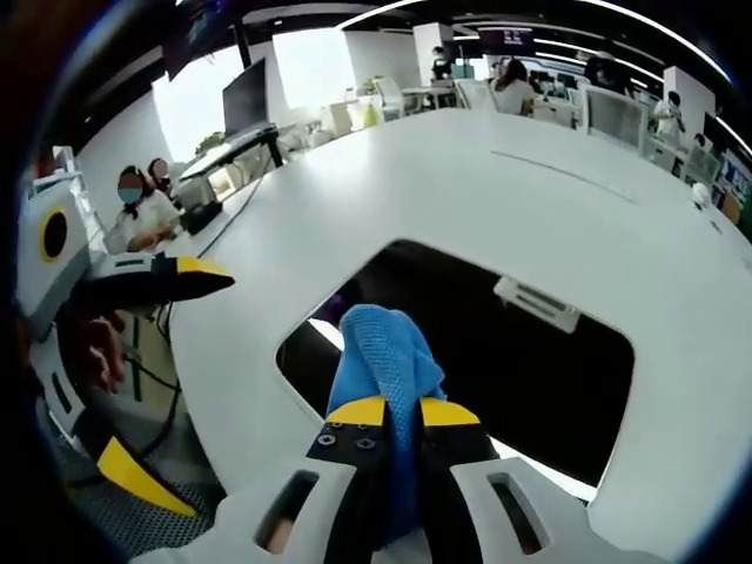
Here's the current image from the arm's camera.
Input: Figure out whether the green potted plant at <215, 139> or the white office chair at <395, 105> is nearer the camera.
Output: the green potted plant
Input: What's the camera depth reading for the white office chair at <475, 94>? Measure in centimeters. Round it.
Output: approximately 141 centimetres
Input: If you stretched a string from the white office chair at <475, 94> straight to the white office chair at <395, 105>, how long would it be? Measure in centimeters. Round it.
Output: approximately 184 centimetres
